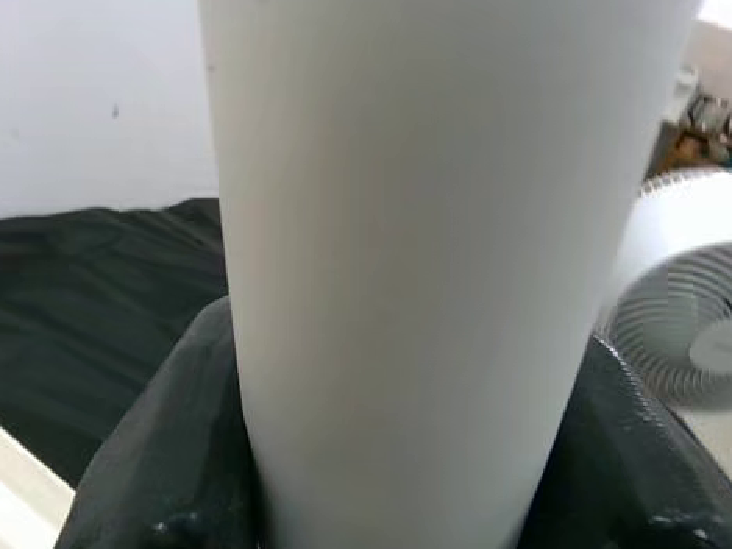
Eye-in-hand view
Find the distance between the surface at (356, 144) and the camera. Answer in centimeters.
5.0cm
depth from camera for the surface at (233, 211)
Answer in centimeters.
5.5cm
Depth to the surface at (724, 495), please. Answer in centimeters.
6.0cm
